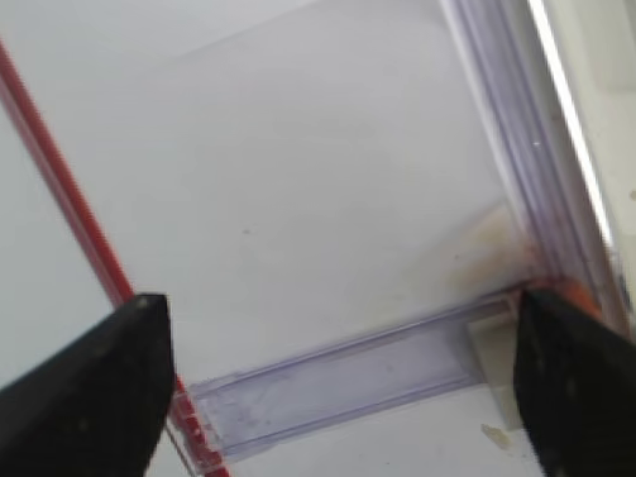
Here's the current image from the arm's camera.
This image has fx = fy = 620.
Estimate how far from the lens pixel x=520, y=129 is. [centimeters] 21.9 centimeters
Less than 17 centimeters from the camera: is that where pixel x=12, y=77 is? True or false? False
Camera-to-pixel x=34, y=261 range, in centimeters? 25.7 centimeters
